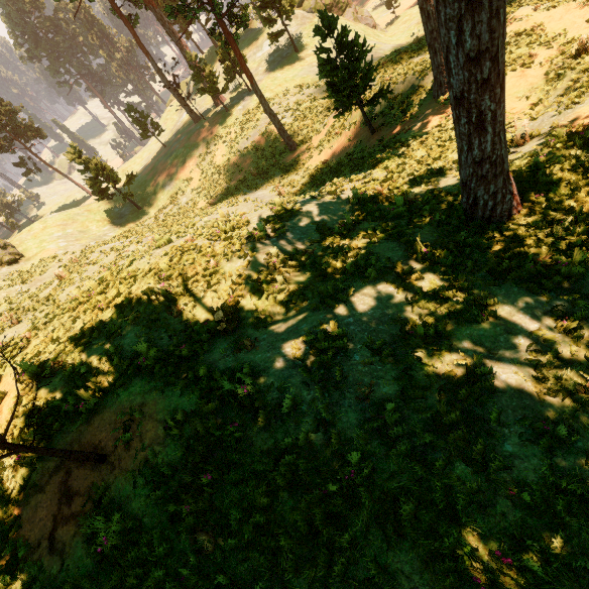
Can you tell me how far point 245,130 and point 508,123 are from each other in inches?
1058

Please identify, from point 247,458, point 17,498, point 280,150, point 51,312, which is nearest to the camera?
point 247,458

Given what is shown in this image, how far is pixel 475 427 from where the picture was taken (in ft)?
16.6

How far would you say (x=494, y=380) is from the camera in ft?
18.4

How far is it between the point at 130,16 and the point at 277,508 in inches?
1923

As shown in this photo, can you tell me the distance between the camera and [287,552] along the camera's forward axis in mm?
4400

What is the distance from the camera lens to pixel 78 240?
34091mm

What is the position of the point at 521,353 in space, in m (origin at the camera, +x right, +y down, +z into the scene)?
(4.13, 1.08, 5.93)

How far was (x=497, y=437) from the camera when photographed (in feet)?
16.1

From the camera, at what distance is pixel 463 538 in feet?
13.8

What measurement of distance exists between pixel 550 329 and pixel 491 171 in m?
3.64

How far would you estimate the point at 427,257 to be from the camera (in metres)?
8.13

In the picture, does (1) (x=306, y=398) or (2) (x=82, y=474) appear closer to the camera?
(1) (x=306, y=398)

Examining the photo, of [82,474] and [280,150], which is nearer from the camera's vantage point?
[82,474]

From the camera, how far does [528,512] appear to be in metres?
4.30

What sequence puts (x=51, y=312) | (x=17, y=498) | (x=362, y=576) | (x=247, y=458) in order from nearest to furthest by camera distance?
(x=362, y=576)
(x=247, y=458)
(x=17, y=498)
(x=51, y=312)

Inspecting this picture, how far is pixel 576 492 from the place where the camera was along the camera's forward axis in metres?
4.39

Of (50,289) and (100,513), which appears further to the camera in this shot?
(50,289)

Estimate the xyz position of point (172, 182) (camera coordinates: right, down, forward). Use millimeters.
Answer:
(-13959, -12831, 37096)

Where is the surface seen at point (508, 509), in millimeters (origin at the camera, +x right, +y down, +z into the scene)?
(2914, 2937, 4369)

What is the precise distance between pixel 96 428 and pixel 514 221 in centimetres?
1081

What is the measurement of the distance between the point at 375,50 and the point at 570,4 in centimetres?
2728

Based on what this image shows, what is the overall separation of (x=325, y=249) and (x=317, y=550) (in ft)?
22.3
